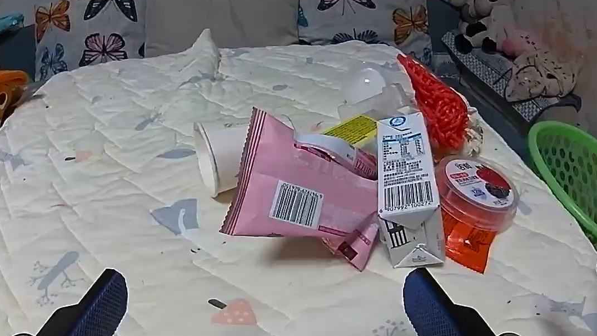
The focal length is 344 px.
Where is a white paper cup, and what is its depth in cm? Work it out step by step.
Position in the image: (216, 159)
Edges: (218, 194), (221, 125)
Apparent size = sqrt((221 - 218)**2 + (194 - 125)**2) = 69 px
Actual size ~ 5.8 cm
Depth = focal length * actual size / apparent size = 344 * 5.8 / 69 = 28.9 cm
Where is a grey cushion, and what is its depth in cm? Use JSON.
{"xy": [221, 11], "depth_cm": 114.0}
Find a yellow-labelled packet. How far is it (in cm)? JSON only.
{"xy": [352, 130], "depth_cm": 29.5}
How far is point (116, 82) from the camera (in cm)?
55.6
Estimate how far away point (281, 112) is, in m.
0.430
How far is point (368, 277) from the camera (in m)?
0.234
